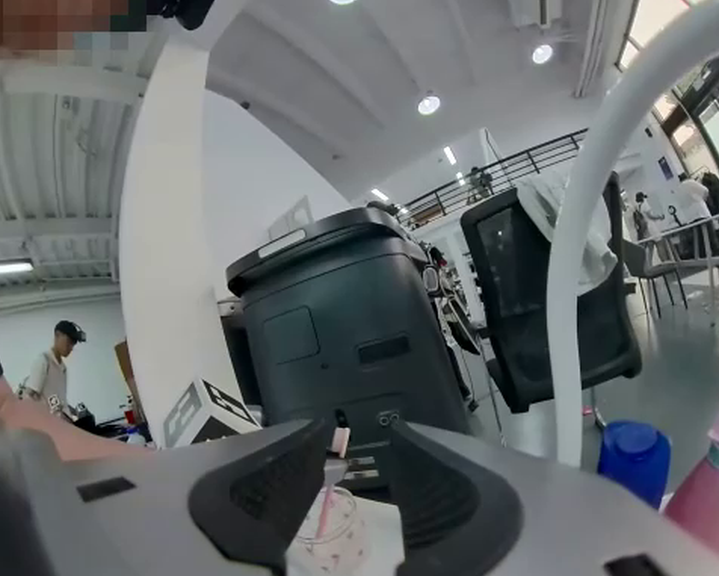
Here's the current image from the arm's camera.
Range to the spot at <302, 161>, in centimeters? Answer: Roughly 293 cm from the viewpoint.
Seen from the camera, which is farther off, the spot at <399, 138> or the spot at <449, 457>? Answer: Farther: the spot at <399, 138>
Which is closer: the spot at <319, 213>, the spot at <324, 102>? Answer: The spot at <319, 213>, I think.
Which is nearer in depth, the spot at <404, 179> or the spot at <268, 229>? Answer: The spot at <268, 229>, it seems.
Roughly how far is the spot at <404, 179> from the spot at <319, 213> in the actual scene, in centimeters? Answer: About 435 cm apart.
